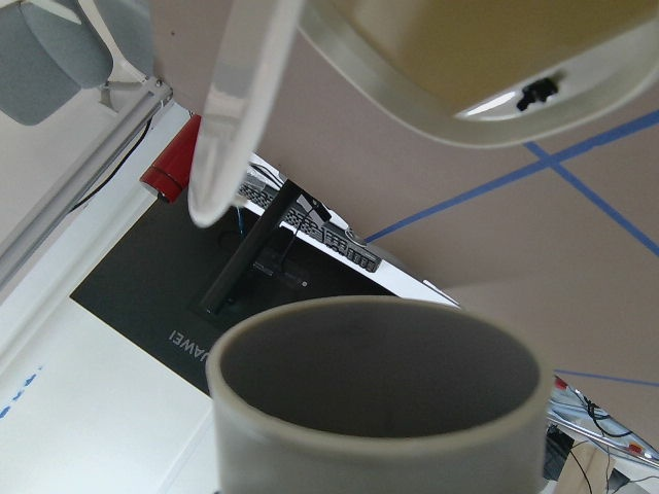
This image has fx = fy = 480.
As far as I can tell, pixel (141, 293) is 0.85m from the camera.
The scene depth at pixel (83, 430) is 2.29m.
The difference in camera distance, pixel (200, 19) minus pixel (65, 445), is -1.76m.
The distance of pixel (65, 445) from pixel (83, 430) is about 0.10m.
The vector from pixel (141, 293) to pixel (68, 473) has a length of 1.93m.
